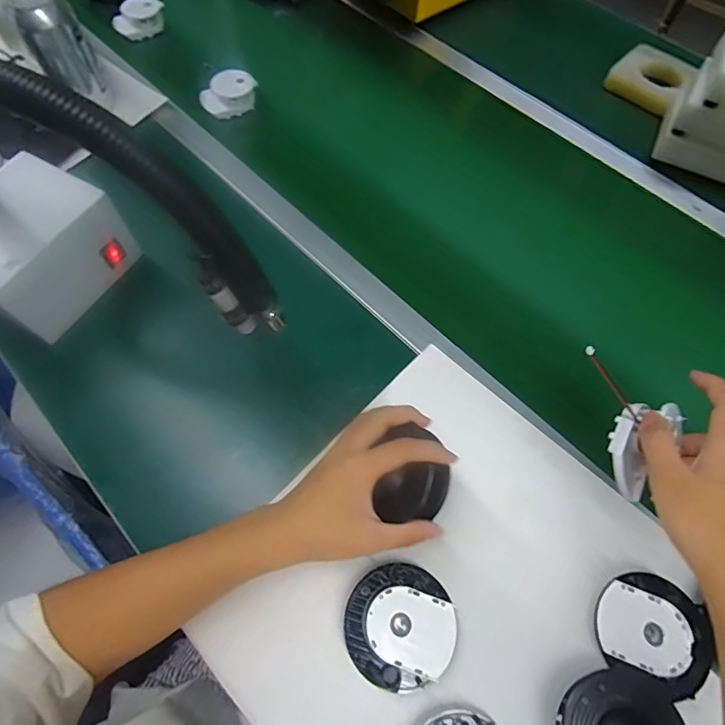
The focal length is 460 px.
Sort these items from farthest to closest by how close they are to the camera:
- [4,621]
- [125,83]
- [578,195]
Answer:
[578,195]
[125,83]
[4,621]

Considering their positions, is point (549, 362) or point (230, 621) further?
point (549, 362)

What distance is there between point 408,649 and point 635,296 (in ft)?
2.631

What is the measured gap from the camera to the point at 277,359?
0.529m

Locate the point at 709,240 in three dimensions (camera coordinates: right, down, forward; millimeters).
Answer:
(634, -223, 841)

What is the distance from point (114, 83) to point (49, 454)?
0.611 m

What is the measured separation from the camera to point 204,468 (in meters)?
0.480

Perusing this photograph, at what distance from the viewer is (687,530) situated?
301mm

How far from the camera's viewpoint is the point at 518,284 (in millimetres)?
948

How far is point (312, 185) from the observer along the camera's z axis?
88.4cm

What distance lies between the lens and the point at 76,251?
50.5 centimetres

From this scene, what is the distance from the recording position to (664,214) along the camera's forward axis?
0.836 metres

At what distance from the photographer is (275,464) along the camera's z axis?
1.609 feet

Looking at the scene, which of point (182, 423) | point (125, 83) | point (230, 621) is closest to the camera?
point (230, 621)

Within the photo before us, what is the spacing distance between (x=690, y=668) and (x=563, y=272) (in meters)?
0.704

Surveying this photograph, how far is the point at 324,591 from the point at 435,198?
0.741m

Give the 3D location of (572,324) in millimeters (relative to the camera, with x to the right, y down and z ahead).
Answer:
(428, -78, 935)

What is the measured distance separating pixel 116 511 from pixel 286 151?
27.33 inches

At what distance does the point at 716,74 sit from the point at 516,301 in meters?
0.457

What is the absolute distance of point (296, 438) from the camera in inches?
19.74

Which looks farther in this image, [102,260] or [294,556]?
[102,260]

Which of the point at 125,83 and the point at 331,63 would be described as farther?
the point at 331,63

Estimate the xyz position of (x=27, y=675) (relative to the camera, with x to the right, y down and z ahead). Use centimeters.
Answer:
(-22.6, 21.1, 31.0)
